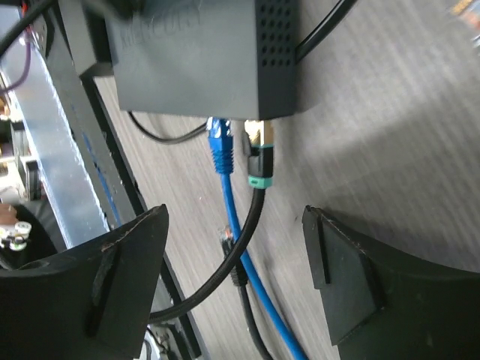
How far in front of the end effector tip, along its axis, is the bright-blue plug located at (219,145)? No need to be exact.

about 39 mm

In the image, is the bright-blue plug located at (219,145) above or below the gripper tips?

above

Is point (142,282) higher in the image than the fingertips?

no

